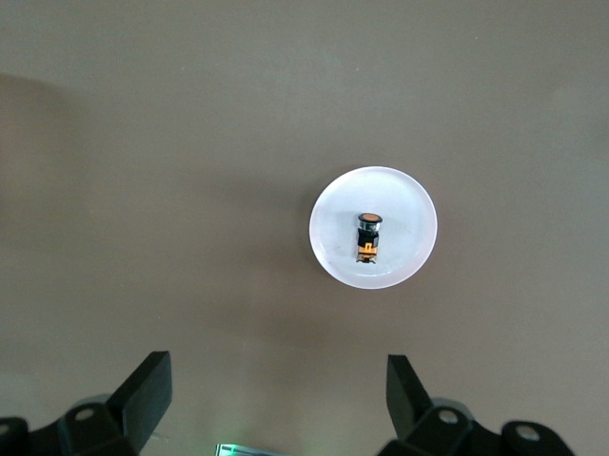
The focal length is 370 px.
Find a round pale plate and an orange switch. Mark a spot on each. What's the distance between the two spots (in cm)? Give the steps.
Round pale plate: at (412, 256), depth ≈ 55.4 cm
Orange switch: at (366, 236), depth ≈ 51.9 cm
Offset in the image plane ≈ 8.1 cm
Depth offset = 55.4 - 51.9 = 3.5 cm
Distance = √(offset in the image plane² + depth offset²) = √(8.1² + 3.5²) = 8.8 cm
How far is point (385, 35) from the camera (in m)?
0.49
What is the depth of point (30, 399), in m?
0.66
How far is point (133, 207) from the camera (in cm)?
56.2
